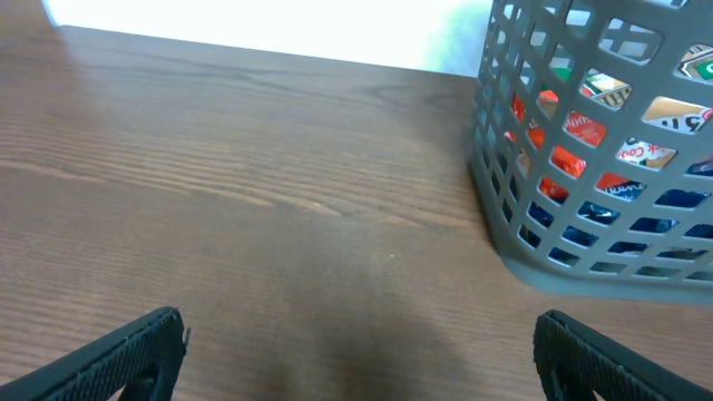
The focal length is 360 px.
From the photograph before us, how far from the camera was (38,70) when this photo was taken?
0.470 m

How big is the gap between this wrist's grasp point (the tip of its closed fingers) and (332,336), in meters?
0.159

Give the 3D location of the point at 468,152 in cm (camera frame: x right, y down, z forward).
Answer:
(12.6, -5.6, 42.1)

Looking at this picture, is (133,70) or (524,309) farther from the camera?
(133,70)

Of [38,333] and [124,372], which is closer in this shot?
[124,372]

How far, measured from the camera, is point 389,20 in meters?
0.542

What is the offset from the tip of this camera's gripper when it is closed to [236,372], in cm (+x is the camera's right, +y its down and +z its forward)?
(-7.4, 7.1, 12.4)

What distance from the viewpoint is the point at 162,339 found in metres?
0.086

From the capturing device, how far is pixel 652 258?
23.3 centimetres

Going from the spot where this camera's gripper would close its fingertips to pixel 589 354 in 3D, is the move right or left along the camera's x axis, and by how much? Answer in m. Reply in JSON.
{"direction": "right", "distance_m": 0.047}

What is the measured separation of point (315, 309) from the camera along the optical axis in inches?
10.05

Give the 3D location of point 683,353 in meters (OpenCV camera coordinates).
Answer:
(0.232, 0.110, 0.257)

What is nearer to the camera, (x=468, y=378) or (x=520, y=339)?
(x=468, y=378)

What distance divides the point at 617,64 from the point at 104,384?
0.701 feet

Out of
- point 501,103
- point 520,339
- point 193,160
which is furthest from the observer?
point 193,160

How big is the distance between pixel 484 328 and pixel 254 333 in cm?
15.9

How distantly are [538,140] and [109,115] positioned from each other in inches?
17.41

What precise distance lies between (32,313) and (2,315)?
1.6 cm

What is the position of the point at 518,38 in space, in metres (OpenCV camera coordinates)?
(0.113, -0.115, 0.255)

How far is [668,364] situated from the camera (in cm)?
24.9

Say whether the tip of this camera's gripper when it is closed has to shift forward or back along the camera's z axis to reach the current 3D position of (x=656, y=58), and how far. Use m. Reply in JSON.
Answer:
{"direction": "forward", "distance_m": 0.056}

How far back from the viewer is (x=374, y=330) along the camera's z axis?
248 millimetres

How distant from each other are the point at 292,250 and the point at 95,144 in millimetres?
251

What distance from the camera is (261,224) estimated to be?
0.309 metres

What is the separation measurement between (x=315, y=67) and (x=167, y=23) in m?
0.257

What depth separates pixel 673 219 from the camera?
20.3cm

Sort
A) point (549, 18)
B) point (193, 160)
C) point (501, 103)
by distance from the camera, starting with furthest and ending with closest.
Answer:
point (193, 160)
point (501, 103)
point (549, 18)
